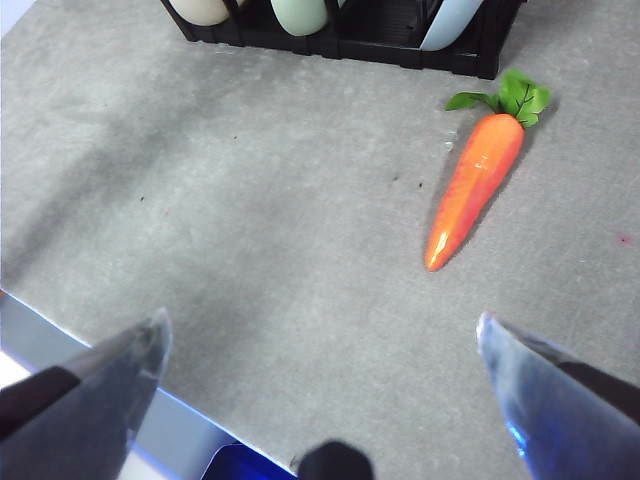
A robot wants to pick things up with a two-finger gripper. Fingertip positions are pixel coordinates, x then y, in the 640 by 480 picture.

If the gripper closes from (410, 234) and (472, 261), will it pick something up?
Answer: No

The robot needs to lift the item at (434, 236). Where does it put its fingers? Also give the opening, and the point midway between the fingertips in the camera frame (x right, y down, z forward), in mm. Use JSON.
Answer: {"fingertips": [[437, 188], [499, 211]], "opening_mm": 54, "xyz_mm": [115, -32, 373]}

